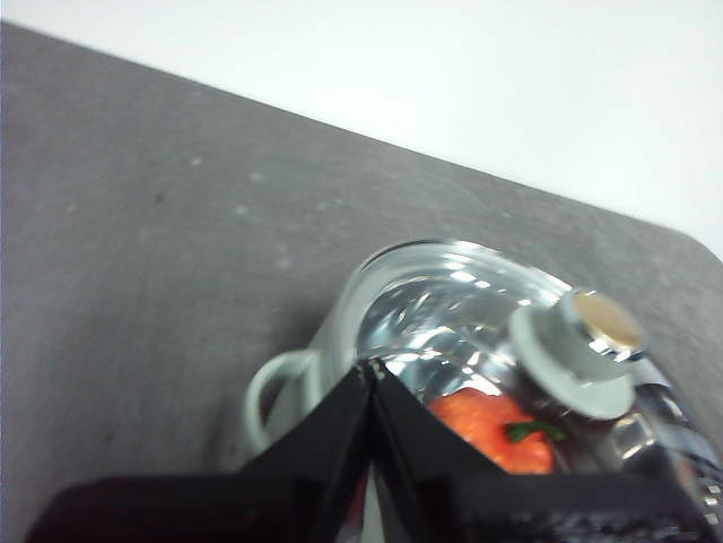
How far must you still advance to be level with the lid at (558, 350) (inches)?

4.1 inches.

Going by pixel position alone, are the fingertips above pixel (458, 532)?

Yes.

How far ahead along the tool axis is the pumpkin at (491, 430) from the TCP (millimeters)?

129 millimeters.

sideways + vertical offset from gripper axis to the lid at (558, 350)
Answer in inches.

Right 3.6 inches; down 2.0 inches.

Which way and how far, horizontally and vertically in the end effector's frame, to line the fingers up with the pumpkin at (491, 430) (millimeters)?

Right 70 millimeters; down 116 millimeters.

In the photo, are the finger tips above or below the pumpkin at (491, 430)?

Above.

